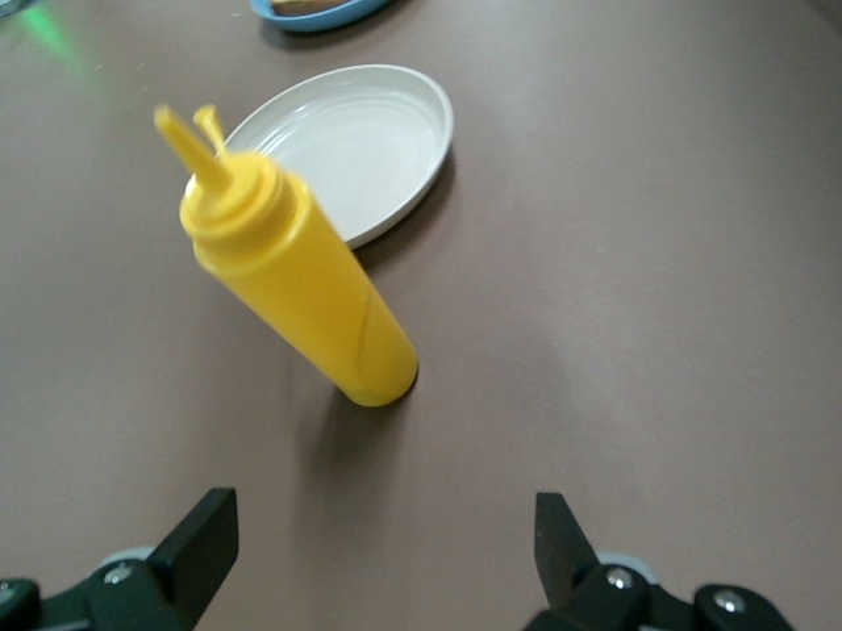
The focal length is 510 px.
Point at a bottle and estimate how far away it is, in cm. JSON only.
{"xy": [261, 233], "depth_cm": 16.3}
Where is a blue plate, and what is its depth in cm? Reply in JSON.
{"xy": [291, 25], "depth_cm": 51.6}
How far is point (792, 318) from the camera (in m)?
0.241
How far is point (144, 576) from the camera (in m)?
0.105
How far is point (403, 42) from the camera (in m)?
0.470
